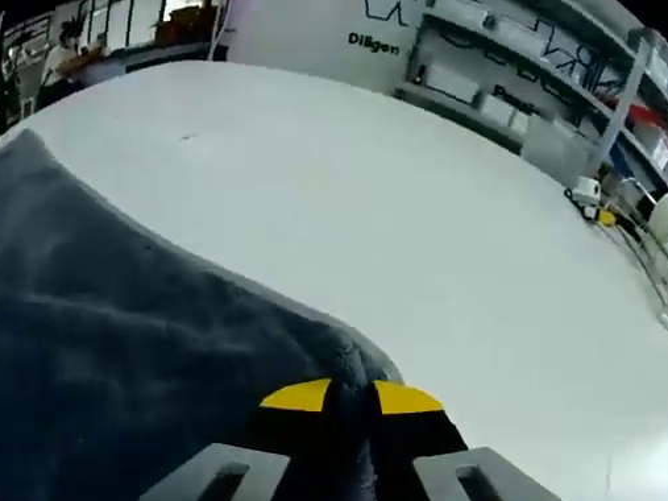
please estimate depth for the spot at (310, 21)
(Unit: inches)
That's 71.4 inches.
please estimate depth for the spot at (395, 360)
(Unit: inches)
That's 5.3 inches.
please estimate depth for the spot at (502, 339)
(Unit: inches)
That's 6.2 inches.
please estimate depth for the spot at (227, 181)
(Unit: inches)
That's 8.6 inches.
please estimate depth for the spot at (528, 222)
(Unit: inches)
That's 12.2 inches.
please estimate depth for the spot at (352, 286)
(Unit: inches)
That's 6.5 inches.
